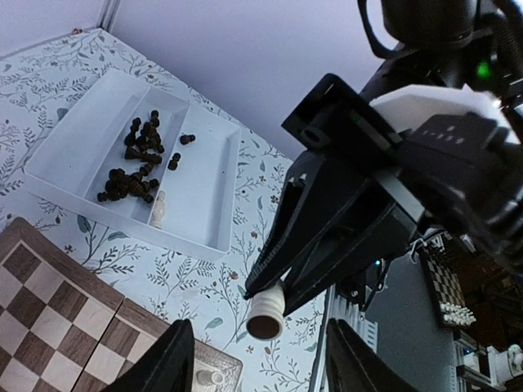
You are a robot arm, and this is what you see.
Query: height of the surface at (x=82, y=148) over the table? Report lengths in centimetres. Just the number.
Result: 0.0
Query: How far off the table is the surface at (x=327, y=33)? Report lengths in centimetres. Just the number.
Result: 25.2
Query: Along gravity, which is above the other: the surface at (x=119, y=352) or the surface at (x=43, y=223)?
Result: surface at (x=119, y=352)
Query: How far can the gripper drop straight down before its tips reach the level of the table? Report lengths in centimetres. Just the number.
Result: 21.4
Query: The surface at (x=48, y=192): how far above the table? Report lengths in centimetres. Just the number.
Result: 1.8
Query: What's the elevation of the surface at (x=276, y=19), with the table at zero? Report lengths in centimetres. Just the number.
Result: 21.3
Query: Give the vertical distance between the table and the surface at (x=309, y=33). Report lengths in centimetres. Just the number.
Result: 22.9
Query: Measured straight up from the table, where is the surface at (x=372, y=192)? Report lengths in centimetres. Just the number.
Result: 25.6
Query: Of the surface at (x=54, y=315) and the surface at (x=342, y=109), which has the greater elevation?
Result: surface at (x=342, y=109)
